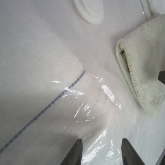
The gripper's remaining advance to be level with the white towel at (43, 68) is 14 millimetres.
Aligning the claw with the white towel at (43, 68) in the gripper's frame takes 43 millimetres to the left and 64 millimetres up.
